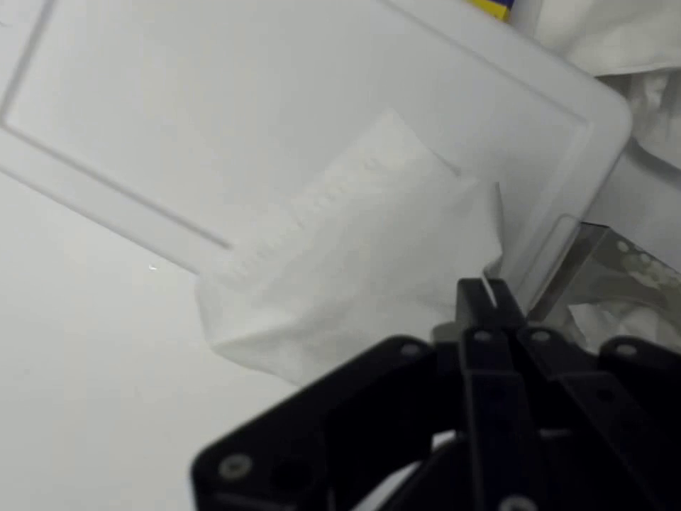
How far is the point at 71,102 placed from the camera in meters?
0.230

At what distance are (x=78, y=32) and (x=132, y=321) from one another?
254 mm

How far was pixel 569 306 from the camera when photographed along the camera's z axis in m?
0.286

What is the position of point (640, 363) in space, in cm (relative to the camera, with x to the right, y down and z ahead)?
(6.6, 2.4, 10.9)

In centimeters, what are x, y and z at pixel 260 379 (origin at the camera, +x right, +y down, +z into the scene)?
(-6.4, 10.1, 43.1)

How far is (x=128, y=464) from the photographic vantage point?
446 millimetres

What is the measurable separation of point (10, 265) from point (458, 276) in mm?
388

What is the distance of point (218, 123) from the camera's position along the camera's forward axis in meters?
0.224

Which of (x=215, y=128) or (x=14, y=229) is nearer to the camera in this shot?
(x=215, y=128)

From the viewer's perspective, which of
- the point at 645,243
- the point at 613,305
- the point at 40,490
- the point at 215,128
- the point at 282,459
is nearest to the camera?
the point at 282,459

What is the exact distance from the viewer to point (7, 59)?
22.9 cm

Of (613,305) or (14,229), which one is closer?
(613,305)

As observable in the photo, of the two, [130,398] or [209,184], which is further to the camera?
[130,398]

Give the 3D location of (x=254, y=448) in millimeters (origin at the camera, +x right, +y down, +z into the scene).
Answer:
(-15, 33, 91)

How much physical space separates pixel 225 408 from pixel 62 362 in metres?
0.134

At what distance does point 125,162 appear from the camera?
0.230 meters

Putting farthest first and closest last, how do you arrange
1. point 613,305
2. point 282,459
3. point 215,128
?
point 613,305
point 215,128
point 282,459

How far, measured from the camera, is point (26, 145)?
23.4 cm

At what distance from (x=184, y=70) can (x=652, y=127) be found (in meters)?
0.324

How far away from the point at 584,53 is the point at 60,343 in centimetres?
45.1

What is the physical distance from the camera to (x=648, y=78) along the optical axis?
336mm

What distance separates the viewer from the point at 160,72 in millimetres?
224
